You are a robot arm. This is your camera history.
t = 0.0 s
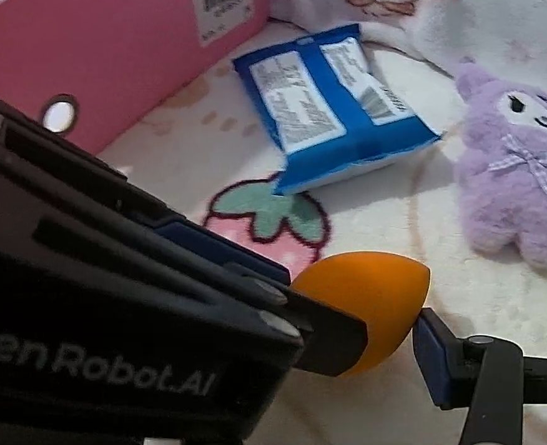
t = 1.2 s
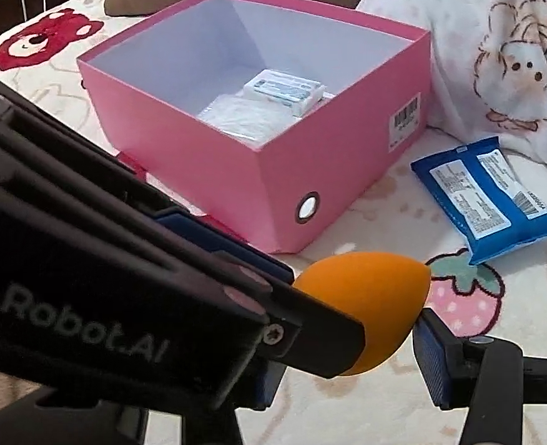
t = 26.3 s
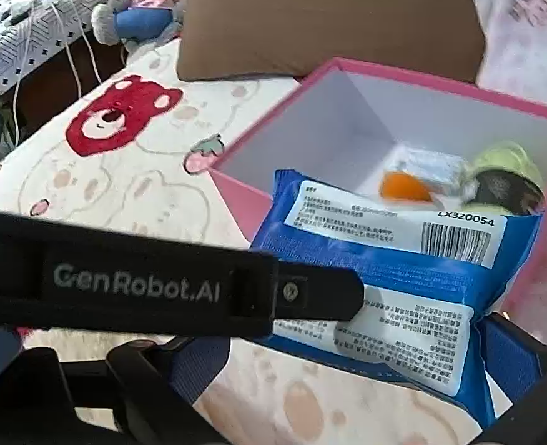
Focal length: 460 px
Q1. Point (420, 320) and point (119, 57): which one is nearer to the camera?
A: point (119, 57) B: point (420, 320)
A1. B

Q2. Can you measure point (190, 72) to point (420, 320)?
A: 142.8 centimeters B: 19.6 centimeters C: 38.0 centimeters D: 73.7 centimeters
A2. D

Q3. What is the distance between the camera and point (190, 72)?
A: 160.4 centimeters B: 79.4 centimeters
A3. B

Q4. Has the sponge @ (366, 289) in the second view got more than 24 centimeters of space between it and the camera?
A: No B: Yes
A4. A

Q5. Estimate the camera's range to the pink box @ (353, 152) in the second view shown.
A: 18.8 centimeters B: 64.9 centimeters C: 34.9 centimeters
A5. C

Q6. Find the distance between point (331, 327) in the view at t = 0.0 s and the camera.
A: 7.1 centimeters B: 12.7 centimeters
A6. B

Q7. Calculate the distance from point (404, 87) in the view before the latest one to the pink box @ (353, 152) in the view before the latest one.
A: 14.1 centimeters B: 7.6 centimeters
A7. B

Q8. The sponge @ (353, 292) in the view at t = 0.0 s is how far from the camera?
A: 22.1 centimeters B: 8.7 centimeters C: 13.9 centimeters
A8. C

